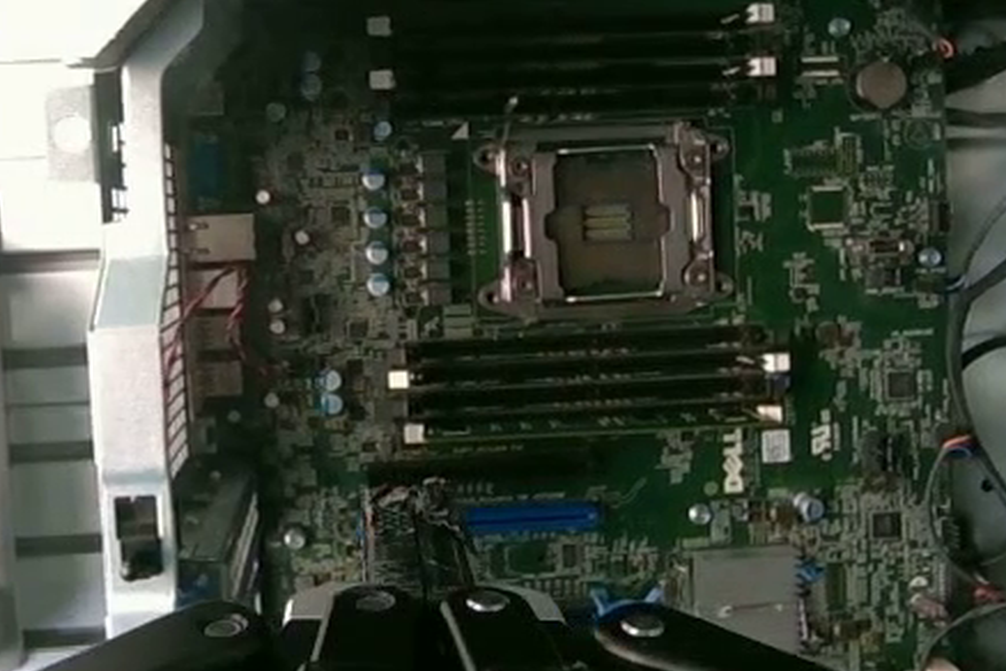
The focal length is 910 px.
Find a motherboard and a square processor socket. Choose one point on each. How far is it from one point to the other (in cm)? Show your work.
Motherboard: at (566, 283), depth ≈ 35.9 cm
Square processor socket: at (607, 205), depth ≈ 35.9 cm
Gap in the image plane ≈ 3.5 cm
Depth gap = 35.9 − 35.9 = 0.0 cm
Total distance = √(gap in the image plane² + depth gap²) = √(3.5² + 0.0²) = 3.5 cm
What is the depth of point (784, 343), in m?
0.353
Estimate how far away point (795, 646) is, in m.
0.365
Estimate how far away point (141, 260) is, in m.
0.222
